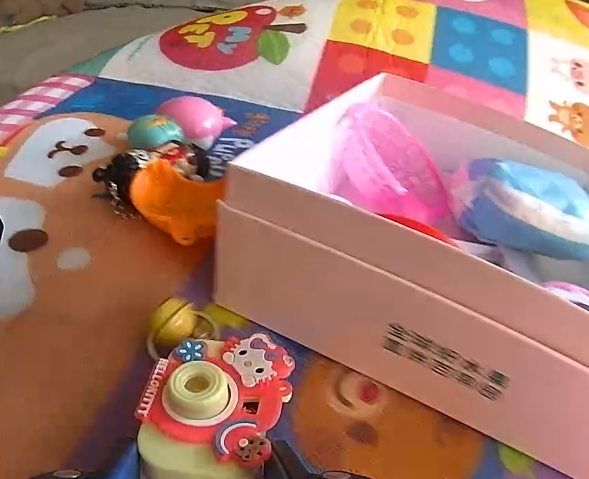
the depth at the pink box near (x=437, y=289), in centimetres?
About 16.7 cm.
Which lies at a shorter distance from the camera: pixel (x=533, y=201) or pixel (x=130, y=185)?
Pixel (x=533, y=201).
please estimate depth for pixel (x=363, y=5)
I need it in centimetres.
About 49.6 cm.
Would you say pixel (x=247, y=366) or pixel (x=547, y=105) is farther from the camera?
Pixel (x=547, y=105).
